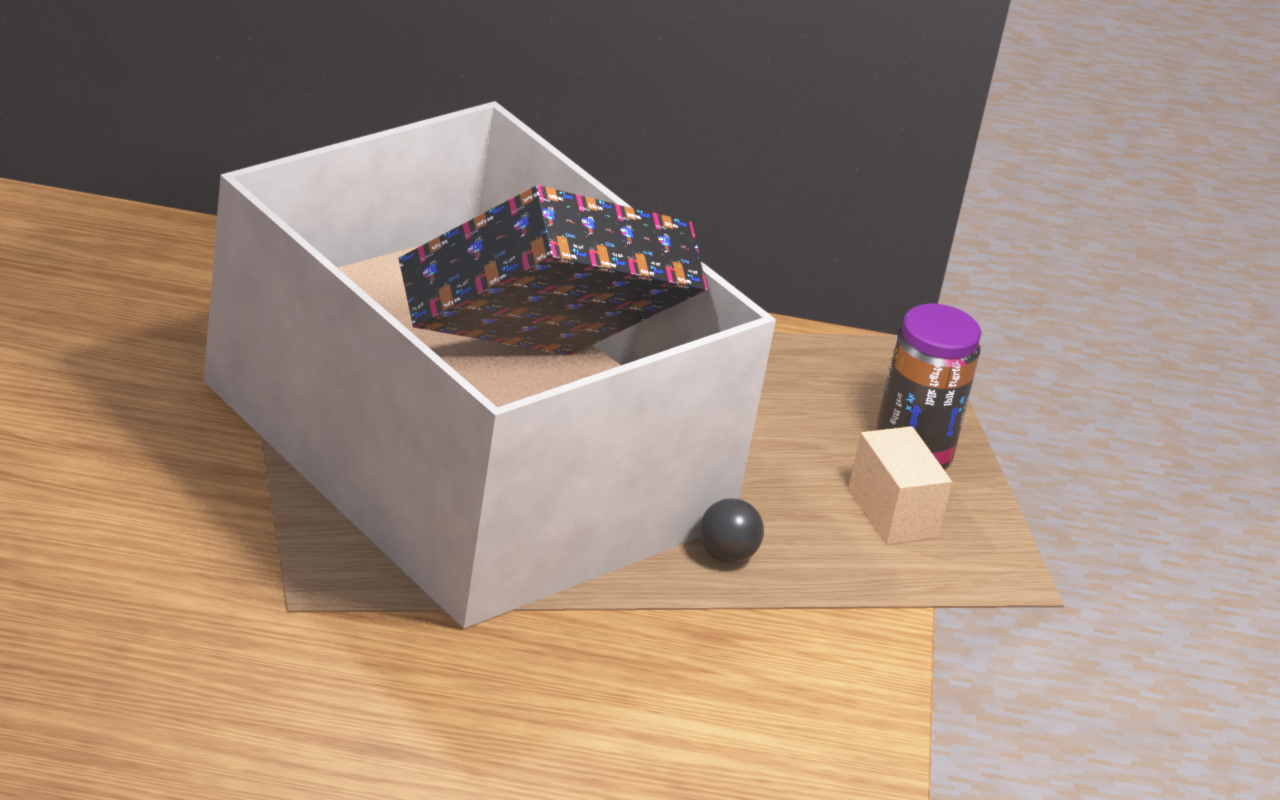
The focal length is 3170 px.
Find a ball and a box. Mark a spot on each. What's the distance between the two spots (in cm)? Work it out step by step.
Ball: at (731, 530), depth ≈ 273.6 cm
Box: at (899, 485), depth ≈ 279.5 cm
Offset in the image plane ≈ 15.4 cm
Depth offset = 279.5 - 273.6 = 5.9 cm
Total distance = sqrt(offset in the image plane^2 + depth offset^2) = sqrt(15.4^2 + 5.9^2) = 16.5 cm
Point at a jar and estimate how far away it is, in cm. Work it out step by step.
Position in the image: (931, 376)
Edges: (916, 431), (947, 306)
Size in pixels = sqrt((947 - 916)^2 + (431 - 306)^2) = 129 px
Actual size ≈ 11.6 cm
Distance from the camera = focal length * actual size / size in pixels = 3170 * 11.6 / 129 = 285.1 cm
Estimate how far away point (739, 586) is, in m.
2.75
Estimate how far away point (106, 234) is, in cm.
305.8
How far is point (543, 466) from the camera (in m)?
2.60
